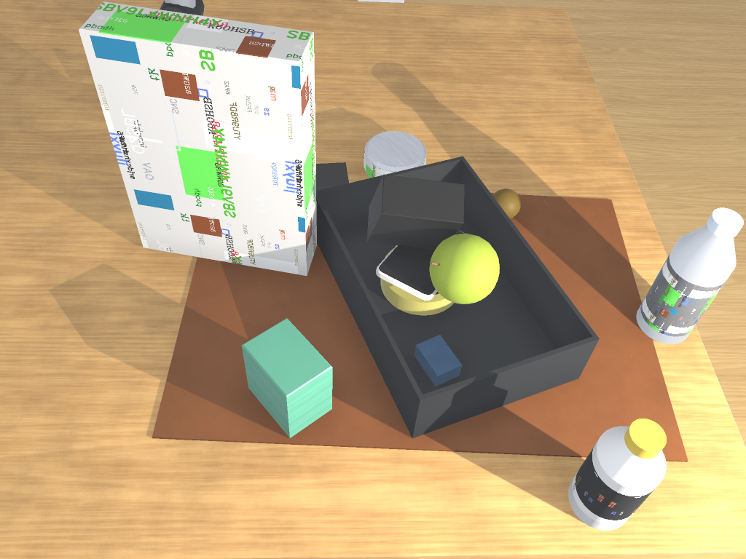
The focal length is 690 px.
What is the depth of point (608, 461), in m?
0.584
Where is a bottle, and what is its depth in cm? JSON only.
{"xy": [690, 279], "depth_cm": 70.9}
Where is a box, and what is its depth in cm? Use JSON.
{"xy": [414, 212], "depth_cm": 71.4}
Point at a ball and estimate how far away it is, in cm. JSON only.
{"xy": [508, 201], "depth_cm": 87.6}
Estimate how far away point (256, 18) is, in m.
1.203
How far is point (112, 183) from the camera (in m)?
0.916
